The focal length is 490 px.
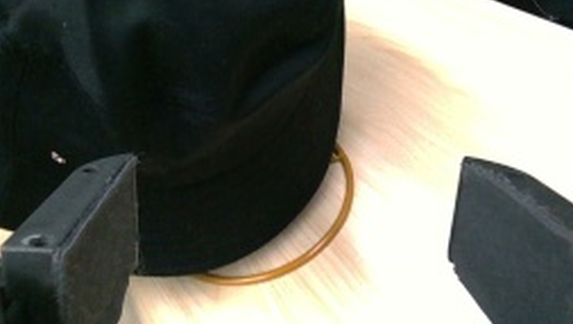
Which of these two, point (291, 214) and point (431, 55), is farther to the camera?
point (431, 55)

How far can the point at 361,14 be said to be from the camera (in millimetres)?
498

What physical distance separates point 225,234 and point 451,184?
15.9cm

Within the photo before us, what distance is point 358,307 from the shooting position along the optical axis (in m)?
0.30

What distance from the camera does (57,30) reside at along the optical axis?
7.03 inches

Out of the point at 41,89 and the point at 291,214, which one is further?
the point at 291,214

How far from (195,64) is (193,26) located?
0.048 feet

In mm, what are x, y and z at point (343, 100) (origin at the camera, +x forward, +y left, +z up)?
(422, -47, 52)

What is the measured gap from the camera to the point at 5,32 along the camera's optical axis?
7.45 inches

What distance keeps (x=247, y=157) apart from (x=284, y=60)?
0.08m

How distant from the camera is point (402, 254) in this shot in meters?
0.32

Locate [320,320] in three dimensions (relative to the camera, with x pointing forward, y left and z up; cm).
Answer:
(30.4, -2.0, -9.6)

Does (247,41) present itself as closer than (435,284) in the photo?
Yes

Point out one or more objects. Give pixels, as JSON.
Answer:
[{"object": "thin yellow ring", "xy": [322, 241]}]

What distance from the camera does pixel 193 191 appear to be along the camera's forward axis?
27.4cm

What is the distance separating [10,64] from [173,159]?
0.08m

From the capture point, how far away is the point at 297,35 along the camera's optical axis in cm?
21.9

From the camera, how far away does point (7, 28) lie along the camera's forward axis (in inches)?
7.35
